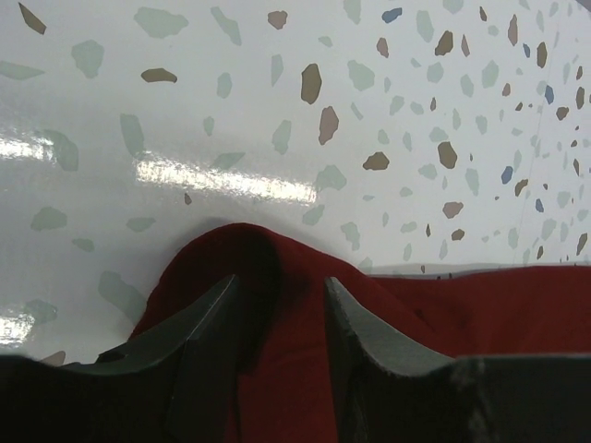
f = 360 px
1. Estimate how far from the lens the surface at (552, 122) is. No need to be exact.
~30 centimetres
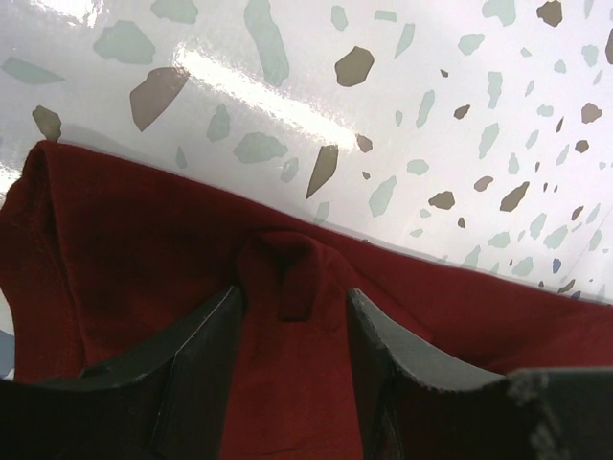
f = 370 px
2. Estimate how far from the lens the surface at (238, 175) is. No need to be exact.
~15 centimetres
